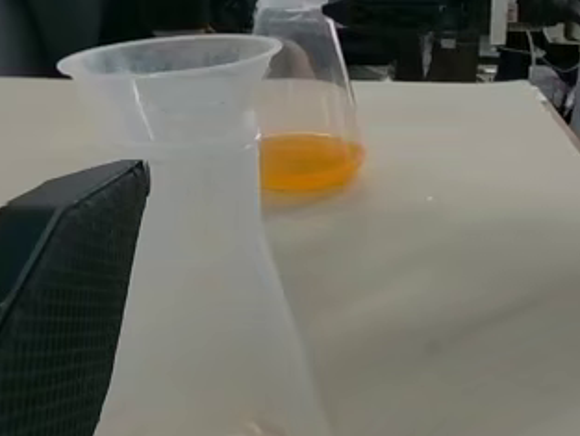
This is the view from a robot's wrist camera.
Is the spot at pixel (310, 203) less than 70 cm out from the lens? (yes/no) yes
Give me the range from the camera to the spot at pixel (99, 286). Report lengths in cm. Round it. roughly 9 cm
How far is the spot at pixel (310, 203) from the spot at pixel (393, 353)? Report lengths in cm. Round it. roughly 16 cm
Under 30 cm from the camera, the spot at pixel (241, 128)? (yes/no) yes
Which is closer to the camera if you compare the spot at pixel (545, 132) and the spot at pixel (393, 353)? the spot at pixel (393, 353)
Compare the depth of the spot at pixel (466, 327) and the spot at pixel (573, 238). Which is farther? the spot at pixel (573, 238)
